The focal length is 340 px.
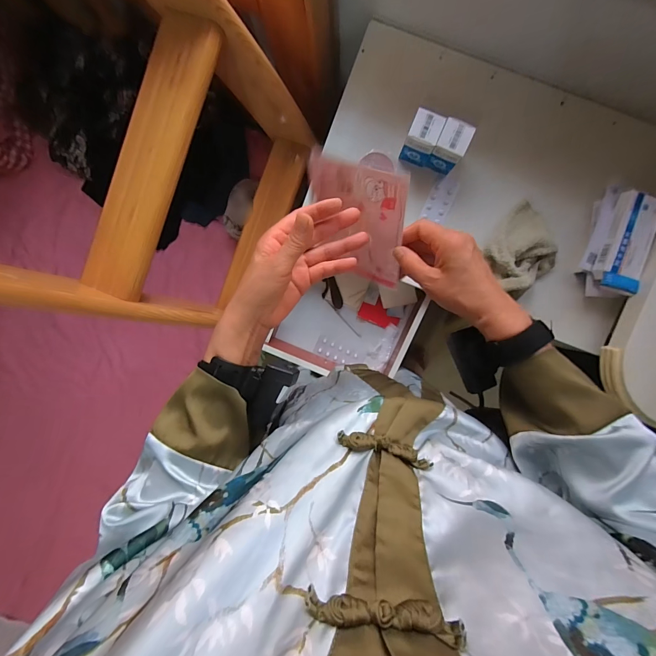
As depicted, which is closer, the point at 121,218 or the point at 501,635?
the point at 501,635

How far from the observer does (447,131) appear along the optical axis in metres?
0.510

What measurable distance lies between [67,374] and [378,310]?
0.880m

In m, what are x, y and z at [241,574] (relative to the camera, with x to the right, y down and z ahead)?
(-0.048, 0.138, 0.189)

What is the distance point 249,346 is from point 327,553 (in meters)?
0.201

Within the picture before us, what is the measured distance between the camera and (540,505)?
0.827ft

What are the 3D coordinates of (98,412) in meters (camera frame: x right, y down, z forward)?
(-0.645, 0.239, 0.950)

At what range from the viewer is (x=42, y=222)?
35.09 inches

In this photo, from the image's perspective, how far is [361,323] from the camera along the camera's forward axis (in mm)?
719

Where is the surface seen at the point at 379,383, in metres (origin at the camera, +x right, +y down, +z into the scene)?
(0.066, 0.072, 0.435)

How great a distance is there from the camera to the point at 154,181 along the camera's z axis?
1.376 ft

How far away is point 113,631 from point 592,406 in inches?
14.23

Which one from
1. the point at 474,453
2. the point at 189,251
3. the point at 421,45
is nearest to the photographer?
the point at 474,453

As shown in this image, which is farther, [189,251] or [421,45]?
[189,251]

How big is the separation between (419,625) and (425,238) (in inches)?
11.96

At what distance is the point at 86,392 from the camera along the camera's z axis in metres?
0.947

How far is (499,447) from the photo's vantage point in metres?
0.340

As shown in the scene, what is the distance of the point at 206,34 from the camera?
402 mm

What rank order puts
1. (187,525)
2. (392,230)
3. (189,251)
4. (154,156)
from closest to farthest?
1. (187,525)
2. (392,230)
3. (154,156)
4. (189,251)

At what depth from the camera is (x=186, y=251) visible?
88.2 cm

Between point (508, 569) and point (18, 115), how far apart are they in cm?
126.2

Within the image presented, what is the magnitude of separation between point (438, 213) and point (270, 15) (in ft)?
1.303

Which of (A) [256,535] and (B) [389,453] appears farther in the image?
(B) [389,453]
